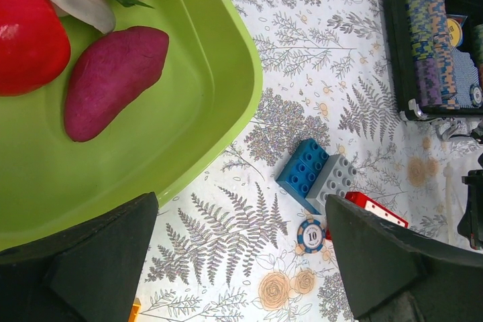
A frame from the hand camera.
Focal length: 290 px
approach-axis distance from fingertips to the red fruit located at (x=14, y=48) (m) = 0.086
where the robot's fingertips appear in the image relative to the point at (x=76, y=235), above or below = above
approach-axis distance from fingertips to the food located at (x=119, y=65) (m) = 0.116
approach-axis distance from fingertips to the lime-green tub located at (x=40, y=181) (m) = 0.055
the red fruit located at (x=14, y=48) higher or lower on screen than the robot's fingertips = higher
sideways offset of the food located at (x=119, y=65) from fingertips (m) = left 0.094
